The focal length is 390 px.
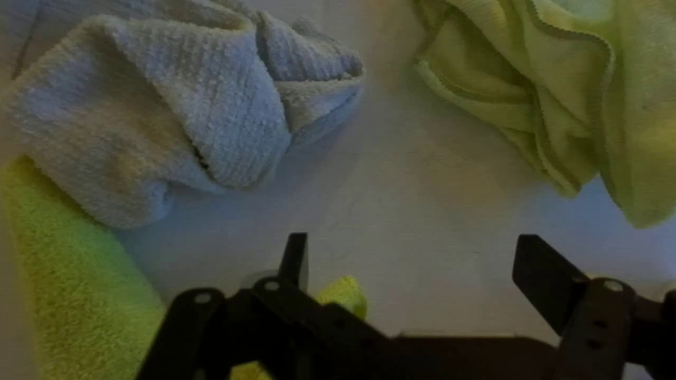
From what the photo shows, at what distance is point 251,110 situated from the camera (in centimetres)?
18.8

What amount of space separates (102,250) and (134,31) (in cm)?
11.2

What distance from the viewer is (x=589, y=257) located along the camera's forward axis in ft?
0.874

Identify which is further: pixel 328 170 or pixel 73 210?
pixel 328 170

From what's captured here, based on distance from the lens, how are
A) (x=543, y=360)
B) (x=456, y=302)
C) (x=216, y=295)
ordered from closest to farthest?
(x=543, y=360)
(x=216, y=295)
(x=456, y=302)

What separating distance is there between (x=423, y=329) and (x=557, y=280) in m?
0.143

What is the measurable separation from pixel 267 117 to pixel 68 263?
4.82 inches

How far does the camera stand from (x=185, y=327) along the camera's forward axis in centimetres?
9.5

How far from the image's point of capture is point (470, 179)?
25.5cm

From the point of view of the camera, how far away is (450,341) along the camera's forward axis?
3.70 inches

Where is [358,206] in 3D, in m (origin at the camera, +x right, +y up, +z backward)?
(0.012, -0.009, -0.248)

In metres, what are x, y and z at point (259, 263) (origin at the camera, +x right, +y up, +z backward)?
(-0.050, -0.045, -0.244)

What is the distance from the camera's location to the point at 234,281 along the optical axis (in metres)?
0.243

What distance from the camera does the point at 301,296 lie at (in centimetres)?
11.0

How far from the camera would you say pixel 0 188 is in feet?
0.650

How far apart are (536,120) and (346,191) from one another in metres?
0.123

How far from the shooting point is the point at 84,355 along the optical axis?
19.2 cm

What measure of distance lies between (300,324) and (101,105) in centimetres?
15.7

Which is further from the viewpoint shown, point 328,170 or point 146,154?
point 328,170

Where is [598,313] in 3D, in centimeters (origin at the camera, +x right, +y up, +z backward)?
(6.4, -3.0, -9.5)

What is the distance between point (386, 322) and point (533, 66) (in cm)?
17.9

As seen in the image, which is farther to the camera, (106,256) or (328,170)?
(328,170)

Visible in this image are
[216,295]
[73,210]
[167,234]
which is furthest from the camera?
[167,234]
